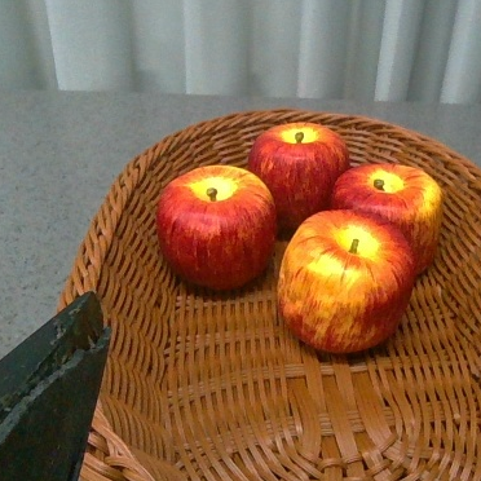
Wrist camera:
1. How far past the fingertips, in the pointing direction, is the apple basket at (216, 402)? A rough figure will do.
8 cm in the pointing direction.
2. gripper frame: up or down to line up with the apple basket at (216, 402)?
The gripper should go down.
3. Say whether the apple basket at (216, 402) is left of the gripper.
yes
